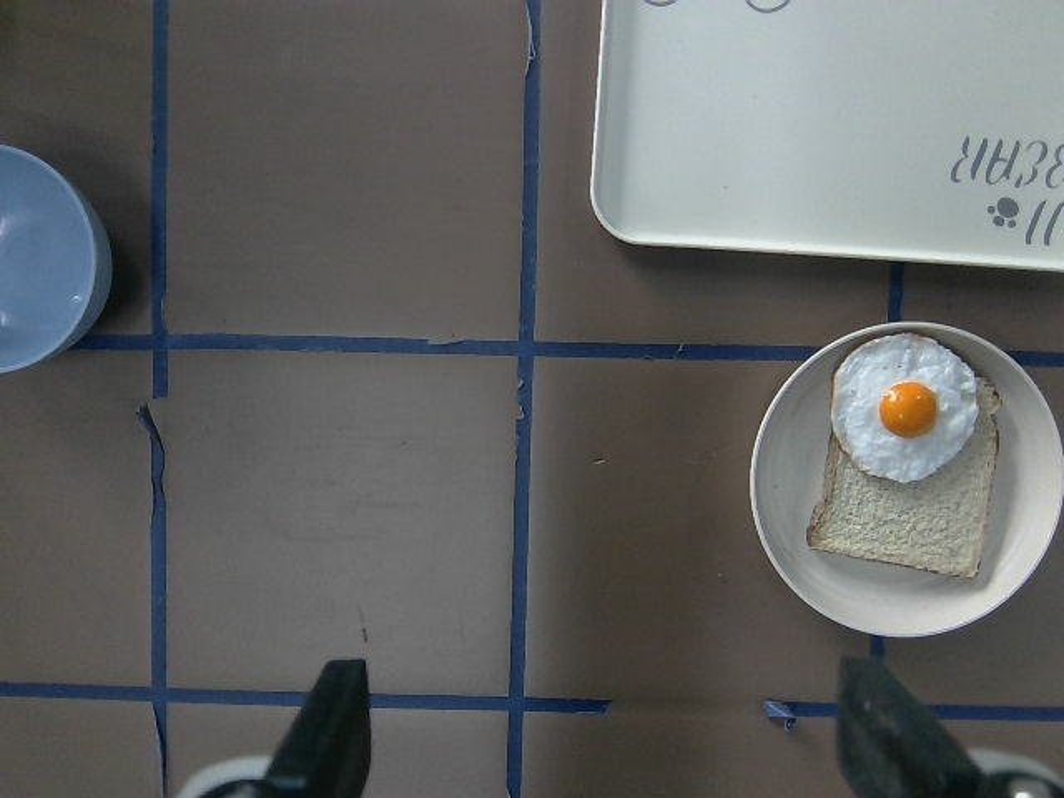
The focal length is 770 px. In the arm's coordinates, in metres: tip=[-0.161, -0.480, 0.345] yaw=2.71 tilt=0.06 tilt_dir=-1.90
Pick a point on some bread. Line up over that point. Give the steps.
Bread: pixel (925, 524)
Going straight down, the gripper lands at: (559, 463)
Gap right in the image ≈ 0.234 m
Gap up in the image ≈ -0.040 m
Image right, in the arm's axes = (cos(yaw), sin(yaw)) = (cos(2.71), sin(2.71)) = (-0.908, 0.418)
Image up, in the arm's axes = (-sin(yaw), cos(yaw)) = (-0.418, -0.908)
Move = gap right * image right + gap up * image up = 0.234 * (-0.908, 0.418) + (-0.040) * (-0.418, -0.908) = (-0.196, 0.134) m
New position = tip + move = (-0.161, -0.480) + (-0.196, 0.134) = (-0.357, -0.346) m
Distance to move = sqrt((-0.196)^2 + 0.134^2) = 0.237 m
Lined up before moving (within 0.02 m)? 0.237 >= 0.02, so no
